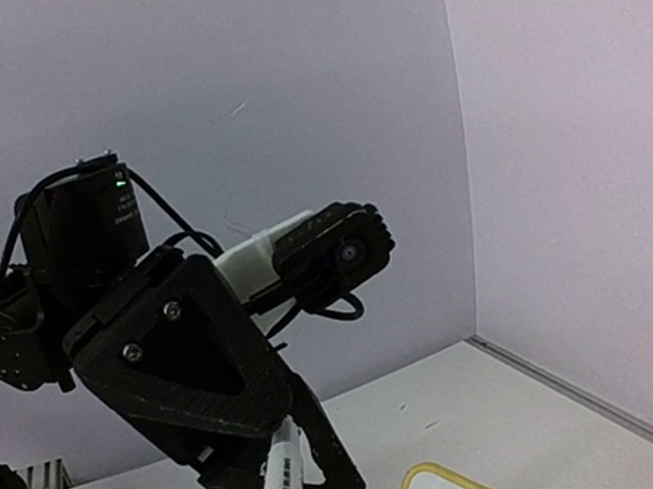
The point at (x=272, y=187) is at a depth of 69.0 centimeters.
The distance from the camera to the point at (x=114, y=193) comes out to 24.2 centimeters.
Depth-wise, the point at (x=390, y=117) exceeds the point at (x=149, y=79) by 17.5 centimeters.
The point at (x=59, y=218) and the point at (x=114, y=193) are 3.2 centimeters apart.
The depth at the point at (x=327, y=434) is 19.0 centimeters.
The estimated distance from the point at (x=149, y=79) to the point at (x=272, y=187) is 22.2 centimeters.
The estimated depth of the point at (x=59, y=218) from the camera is 22.7 centimeters.
